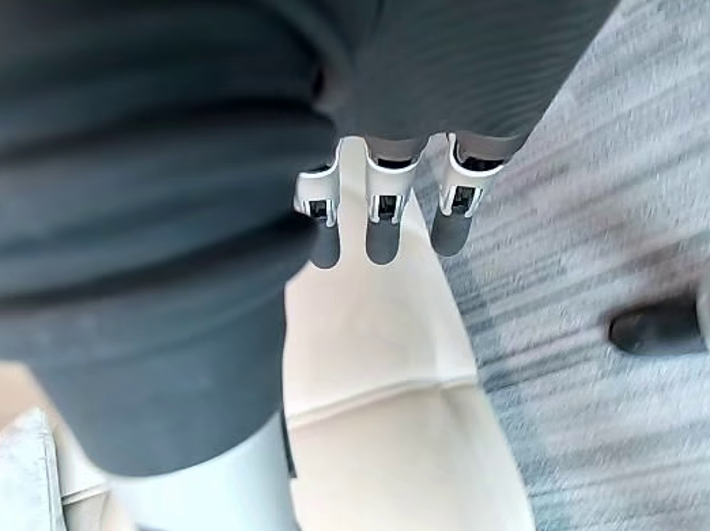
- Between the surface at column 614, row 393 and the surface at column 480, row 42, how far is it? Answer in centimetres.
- 62.2 centimeters
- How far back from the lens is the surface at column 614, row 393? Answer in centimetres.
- 55.1 centimeters
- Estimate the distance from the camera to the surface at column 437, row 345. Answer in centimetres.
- 42.9 centimeters
